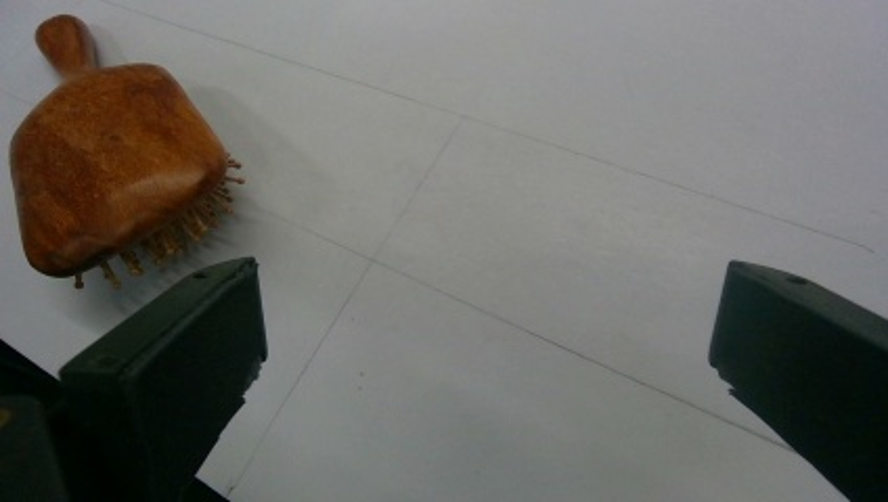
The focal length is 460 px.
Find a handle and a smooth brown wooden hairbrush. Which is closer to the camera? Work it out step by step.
Handle: at (65, 44), depth ≈ 26.9 cm
Smooth brown wooden hairbrush: at (122, 162), depth ≈ 17.9 cm
Comparison: 17.9 < 26.9
Answer: smooth brown wooden hairbrush
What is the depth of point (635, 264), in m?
0.196
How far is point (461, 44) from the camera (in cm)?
26.5
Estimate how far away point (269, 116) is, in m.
0.256
